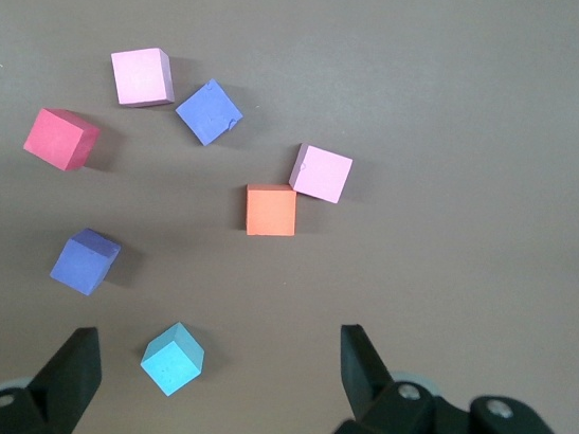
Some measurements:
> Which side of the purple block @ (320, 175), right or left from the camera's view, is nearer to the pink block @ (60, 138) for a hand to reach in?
left
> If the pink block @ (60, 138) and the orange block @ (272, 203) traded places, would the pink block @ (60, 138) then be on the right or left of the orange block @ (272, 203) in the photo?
right
